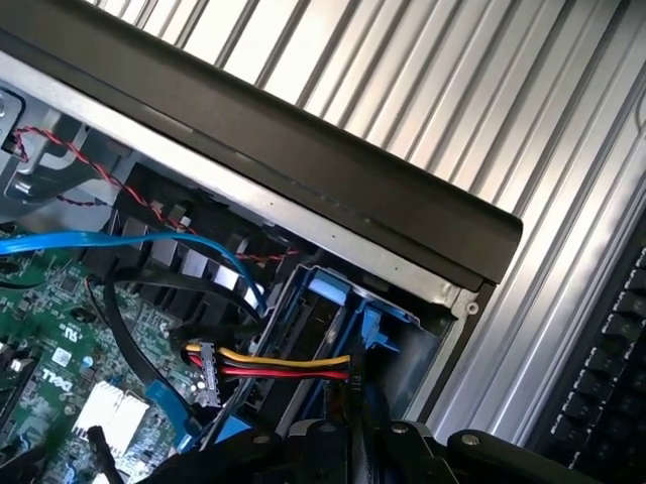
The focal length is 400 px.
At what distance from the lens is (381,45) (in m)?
0.34

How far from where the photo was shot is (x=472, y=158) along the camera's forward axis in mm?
329

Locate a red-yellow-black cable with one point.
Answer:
[284, 364]

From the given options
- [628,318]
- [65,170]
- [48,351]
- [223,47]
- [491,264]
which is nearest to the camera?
[491,264]

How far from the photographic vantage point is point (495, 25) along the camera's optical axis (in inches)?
13.10

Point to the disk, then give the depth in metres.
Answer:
[338,291], 0.166 metres

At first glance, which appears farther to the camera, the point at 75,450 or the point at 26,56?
the point at 75,450

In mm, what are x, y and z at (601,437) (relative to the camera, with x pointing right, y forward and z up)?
(202, 284, -138)

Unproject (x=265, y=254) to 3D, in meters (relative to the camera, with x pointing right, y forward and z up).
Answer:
(-0.032, 0.225, -0.005)

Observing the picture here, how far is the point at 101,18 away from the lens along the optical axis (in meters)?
0.17

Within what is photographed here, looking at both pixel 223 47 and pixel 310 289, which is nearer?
pixel 310 289

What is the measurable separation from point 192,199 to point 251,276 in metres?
0.06

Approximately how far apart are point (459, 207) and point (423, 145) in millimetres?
189

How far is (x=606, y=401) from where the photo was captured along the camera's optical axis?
285 millimetres

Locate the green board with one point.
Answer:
(45, 378)

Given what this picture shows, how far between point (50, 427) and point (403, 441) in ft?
1.08

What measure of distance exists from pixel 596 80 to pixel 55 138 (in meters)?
0.39

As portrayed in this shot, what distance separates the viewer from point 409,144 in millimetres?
331

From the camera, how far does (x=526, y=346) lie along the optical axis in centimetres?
32.3

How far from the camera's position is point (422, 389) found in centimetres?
15.6
